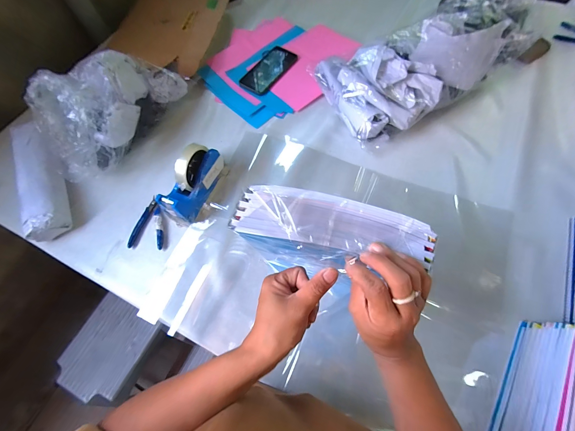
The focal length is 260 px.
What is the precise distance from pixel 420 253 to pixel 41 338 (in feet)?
5.04

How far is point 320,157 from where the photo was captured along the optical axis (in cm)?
59.0

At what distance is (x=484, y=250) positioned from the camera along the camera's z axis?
508 millimetres

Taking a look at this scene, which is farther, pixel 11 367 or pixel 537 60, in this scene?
pixel 11 367

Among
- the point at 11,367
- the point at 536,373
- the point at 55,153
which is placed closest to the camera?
the point at 536,373

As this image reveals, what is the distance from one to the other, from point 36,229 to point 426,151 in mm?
830

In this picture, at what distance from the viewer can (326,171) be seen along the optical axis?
580 millimetres

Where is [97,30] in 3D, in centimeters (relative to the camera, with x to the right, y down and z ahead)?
(-59.8, -58.3, 82.3)

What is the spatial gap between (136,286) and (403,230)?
0.49m

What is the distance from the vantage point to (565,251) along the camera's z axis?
19.52 inches

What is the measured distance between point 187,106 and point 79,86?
0.746 ft

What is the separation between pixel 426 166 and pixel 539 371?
1.311ft

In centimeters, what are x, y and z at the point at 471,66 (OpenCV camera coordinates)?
(39.3, -31.9, 55.7)

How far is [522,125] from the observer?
0.62 meters

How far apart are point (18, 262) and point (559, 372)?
144.7 centimetres

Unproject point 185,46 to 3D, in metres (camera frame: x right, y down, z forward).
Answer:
(-0.271, -0.449, 0.693)

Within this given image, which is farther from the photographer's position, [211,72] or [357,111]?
[211,72]

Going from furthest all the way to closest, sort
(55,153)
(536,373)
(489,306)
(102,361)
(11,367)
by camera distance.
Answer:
1. (11,367)
2. (102,361)
3. (55,153)
4. (489,306)
5. (536,373)

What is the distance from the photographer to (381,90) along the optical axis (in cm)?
55.3

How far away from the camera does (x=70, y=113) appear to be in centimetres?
45.1

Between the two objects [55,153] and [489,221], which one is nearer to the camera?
[489,221]

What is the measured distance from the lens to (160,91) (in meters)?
0.61

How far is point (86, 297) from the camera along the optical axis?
4.101 ft
